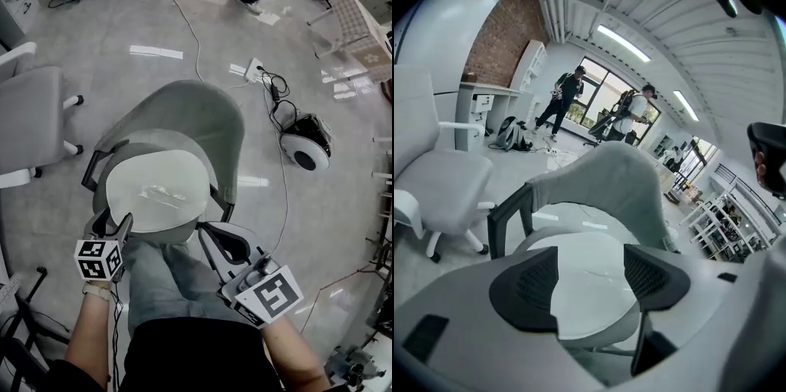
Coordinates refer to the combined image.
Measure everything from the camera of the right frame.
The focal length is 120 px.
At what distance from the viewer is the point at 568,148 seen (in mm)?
2199

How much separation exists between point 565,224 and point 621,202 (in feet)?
2.083

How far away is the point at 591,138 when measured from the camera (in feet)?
11.638

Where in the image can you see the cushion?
(579, 307)

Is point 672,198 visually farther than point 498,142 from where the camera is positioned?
Yes

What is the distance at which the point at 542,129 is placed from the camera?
7.968ft

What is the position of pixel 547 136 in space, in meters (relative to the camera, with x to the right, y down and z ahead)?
(-0.917, -1.287, 2.228)

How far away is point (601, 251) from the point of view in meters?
0.375

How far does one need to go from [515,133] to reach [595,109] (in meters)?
3.139

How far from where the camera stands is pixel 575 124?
3.206 metres

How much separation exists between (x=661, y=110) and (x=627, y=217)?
499.3 centimetres

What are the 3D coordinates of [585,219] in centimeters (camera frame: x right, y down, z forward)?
(-4.0, 21.9, 106.7)

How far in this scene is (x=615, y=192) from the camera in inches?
16.14

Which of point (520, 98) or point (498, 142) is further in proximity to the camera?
point (520, 98)

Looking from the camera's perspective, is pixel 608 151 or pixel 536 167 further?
pixel 536 167

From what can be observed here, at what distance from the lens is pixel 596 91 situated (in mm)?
2847

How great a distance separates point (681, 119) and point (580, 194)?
5796 mm

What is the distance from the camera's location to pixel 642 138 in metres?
3.960
